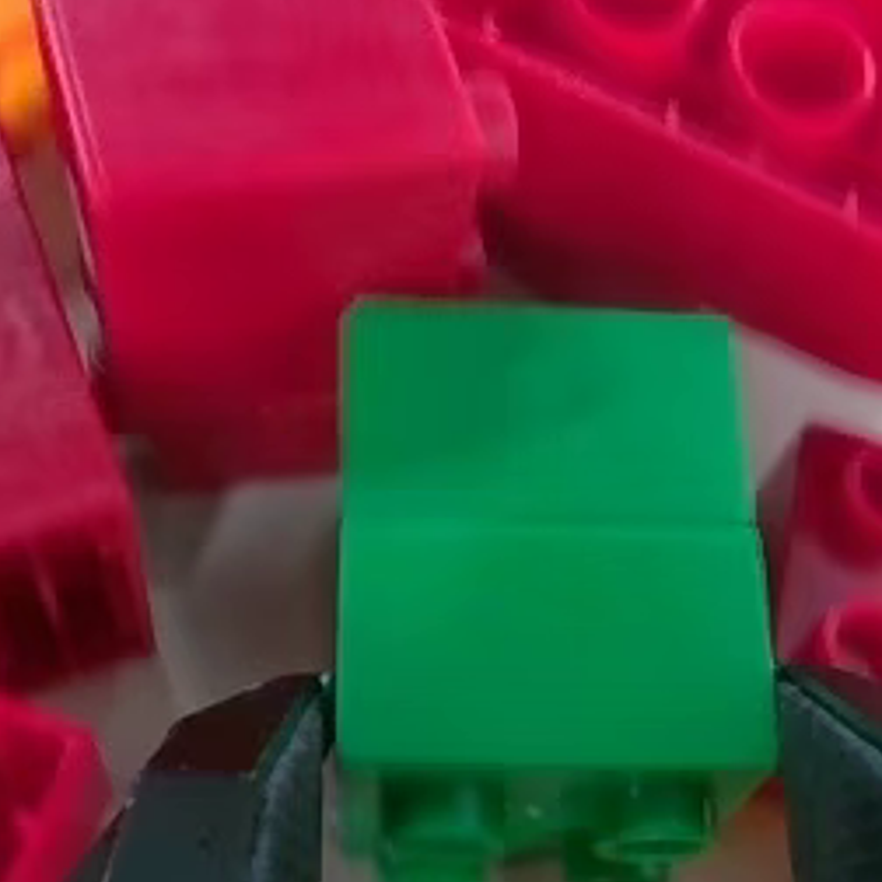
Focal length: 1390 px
the green block @ [491, 411] observed depth: 0.101 m
the green block @ [491, 411] longest visible dimension: 0.029 m
